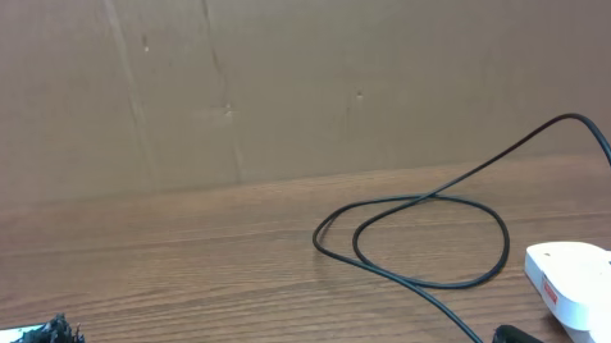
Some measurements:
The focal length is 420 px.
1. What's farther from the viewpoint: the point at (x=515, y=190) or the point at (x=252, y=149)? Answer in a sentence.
The point at (x=252, y=149) lies farther out.
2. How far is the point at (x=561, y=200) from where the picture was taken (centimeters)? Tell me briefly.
About 48.1 centimetres from the camera.
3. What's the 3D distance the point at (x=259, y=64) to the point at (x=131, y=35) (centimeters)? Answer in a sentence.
My estimate is 18.6 centimetres.
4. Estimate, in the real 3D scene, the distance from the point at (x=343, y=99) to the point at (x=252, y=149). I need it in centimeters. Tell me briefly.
Around 15.4 centimetres.
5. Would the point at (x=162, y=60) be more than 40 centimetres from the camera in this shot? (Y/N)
Y.
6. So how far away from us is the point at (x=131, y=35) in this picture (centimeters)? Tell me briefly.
58.3 centimetres or so.
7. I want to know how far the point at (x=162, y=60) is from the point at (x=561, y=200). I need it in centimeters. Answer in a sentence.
I get 54.4 centimetres.
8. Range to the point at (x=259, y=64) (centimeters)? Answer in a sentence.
The depth is 58.6 centimetres.
